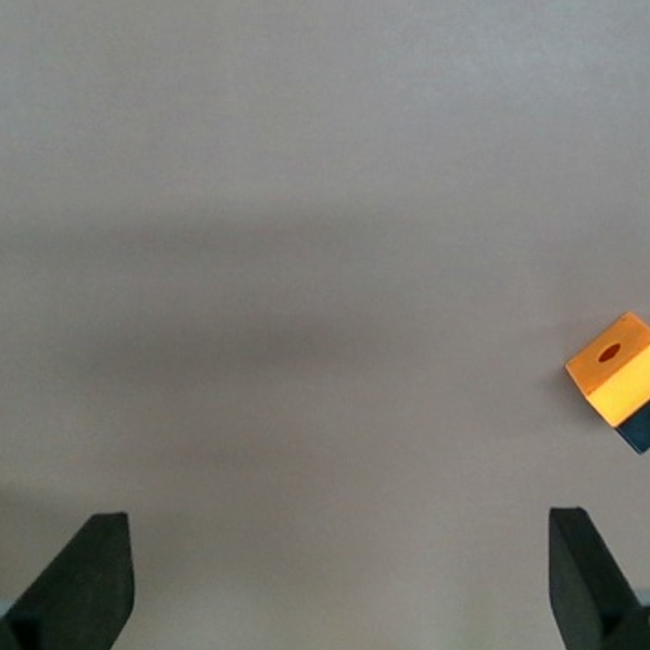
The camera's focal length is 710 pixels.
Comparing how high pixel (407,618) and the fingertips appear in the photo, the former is lower.
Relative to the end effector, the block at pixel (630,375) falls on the right.
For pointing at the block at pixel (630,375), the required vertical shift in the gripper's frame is down.
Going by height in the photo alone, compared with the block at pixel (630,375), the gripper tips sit lower.
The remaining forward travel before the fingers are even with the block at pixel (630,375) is 14.0 inches.
